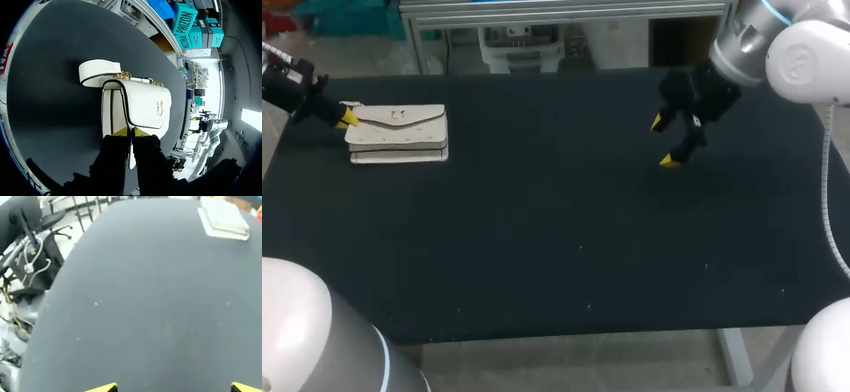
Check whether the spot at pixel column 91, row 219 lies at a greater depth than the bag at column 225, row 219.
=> Yes.
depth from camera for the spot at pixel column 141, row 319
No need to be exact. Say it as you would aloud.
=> Two hundred fifty-nine millimetres.
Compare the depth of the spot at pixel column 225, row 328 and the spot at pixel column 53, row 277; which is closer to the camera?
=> The spot at pixel column 225, row 328.
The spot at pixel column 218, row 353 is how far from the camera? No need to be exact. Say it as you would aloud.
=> One hundred ninety-nine millimetres.
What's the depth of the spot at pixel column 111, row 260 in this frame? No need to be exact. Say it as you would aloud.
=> Three hundred seventy-four millimetres.
